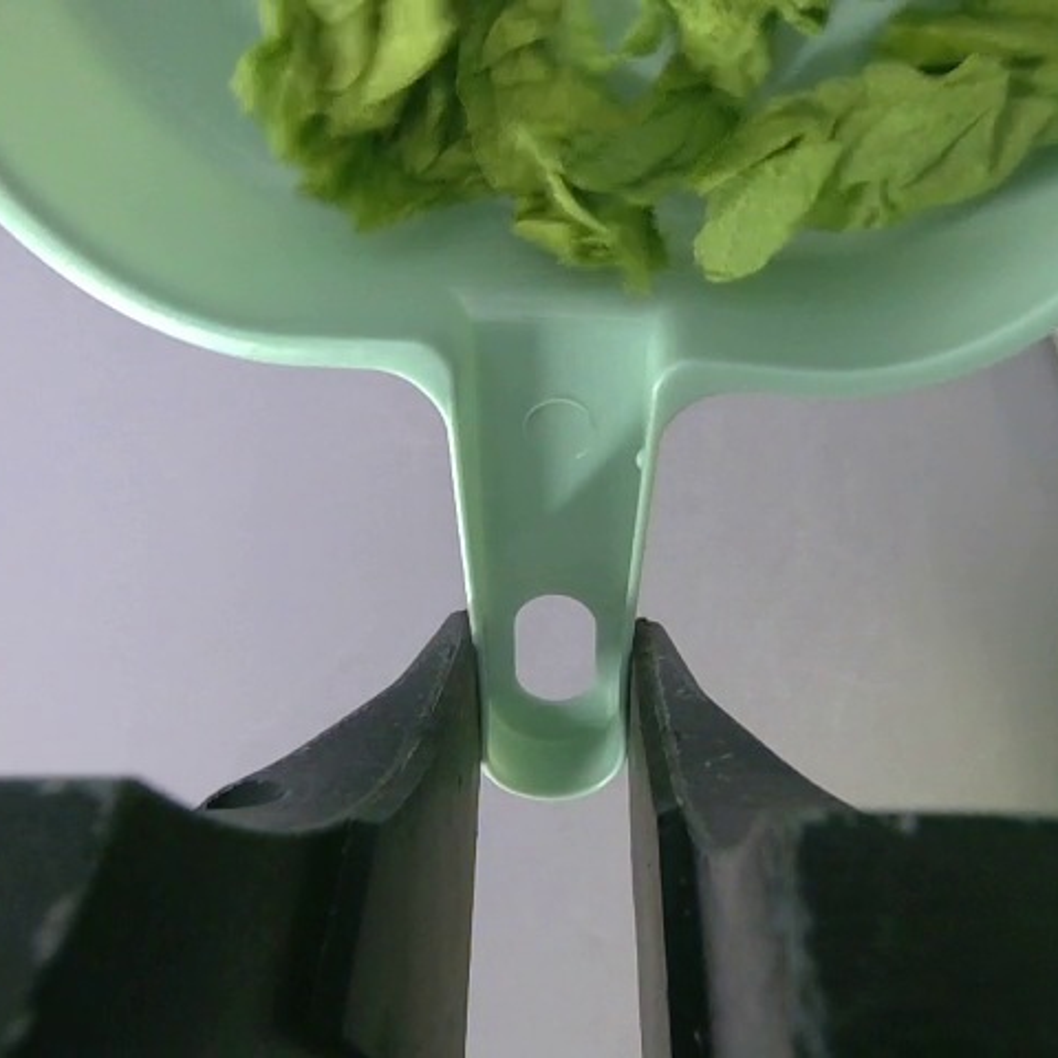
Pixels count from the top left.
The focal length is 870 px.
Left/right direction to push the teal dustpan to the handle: right.
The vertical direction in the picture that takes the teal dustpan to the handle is down.
